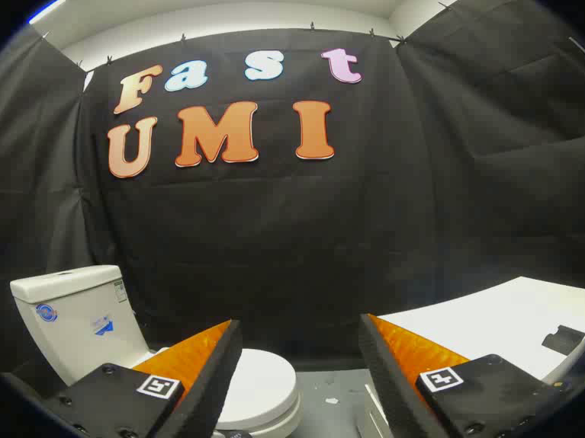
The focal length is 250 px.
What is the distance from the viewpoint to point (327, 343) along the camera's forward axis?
1207 mm

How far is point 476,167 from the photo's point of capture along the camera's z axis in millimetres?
971

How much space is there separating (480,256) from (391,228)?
548mm

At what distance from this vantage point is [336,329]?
1199mm

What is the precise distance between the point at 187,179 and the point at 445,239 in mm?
1355

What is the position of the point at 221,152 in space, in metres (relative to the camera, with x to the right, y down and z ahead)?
(-0.337, -0.359, 1.092)

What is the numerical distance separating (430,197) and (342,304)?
2.586 ft

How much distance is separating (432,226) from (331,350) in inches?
38.45

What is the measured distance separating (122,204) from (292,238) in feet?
3.094

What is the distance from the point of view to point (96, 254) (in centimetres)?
107.2

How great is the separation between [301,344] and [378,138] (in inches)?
52.60

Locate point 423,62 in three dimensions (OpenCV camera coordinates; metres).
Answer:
(0.803, -1.115, 1.033)

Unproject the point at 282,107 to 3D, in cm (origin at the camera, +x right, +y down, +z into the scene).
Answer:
(-5.2, -63.0, 108.9)

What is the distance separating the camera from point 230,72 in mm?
1059

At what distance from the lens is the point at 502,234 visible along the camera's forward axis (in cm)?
90.0

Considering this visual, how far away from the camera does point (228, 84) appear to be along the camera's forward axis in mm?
1062

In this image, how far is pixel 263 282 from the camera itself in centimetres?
116.1

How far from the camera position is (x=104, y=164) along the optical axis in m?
1.060
